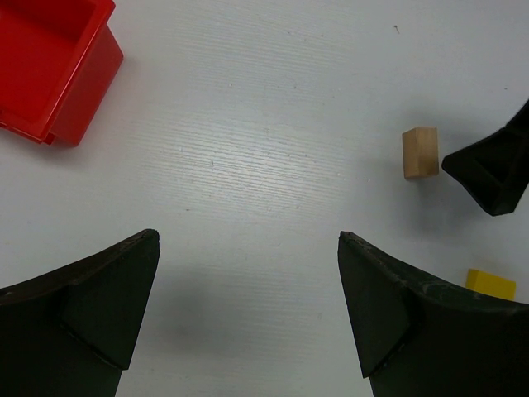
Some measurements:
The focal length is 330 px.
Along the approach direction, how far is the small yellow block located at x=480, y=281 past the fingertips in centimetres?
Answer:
That'd be 7.4 cm.
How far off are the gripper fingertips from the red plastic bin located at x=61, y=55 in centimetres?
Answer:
About 29.0 cm.
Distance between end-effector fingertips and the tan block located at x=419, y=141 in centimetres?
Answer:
Estimated at 26.5 cm.
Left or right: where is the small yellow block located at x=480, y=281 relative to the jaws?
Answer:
My answer: right.
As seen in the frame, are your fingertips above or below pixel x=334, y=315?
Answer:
The fingertips appear above pixel x=334, y=315 in the frame.
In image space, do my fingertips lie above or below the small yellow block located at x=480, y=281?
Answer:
In the photo, the fingertips are above the small yellow block located at x=480, y=281.
